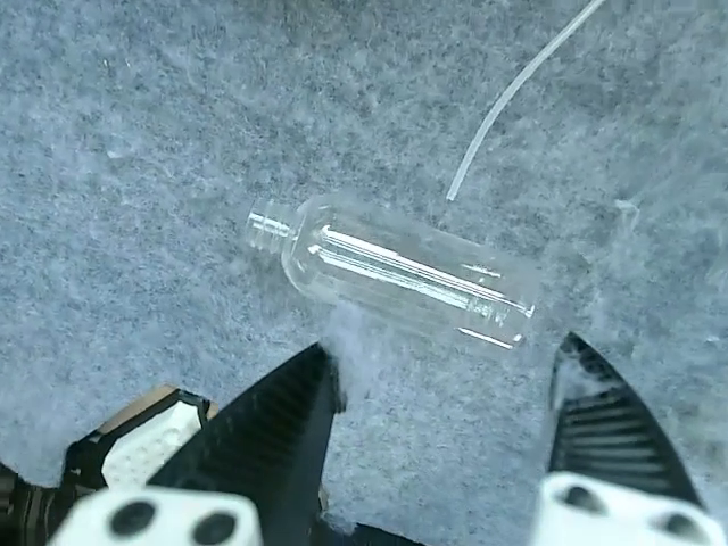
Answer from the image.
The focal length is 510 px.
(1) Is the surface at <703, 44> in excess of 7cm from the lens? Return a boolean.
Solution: True
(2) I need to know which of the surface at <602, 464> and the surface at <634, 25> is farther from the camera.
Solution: The surface at <634, 25>.
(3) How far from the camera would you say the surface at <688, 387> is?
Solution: 22.6cm.
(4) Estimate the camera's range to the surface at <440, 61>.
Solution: 18.1cm.
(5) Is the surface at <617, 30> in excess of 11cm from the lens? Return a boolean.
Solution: True
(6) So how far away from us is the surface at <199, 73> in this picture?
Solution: 18.9cm.
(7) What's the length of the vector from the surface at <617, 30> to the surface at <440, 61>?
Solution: 5.9cm.
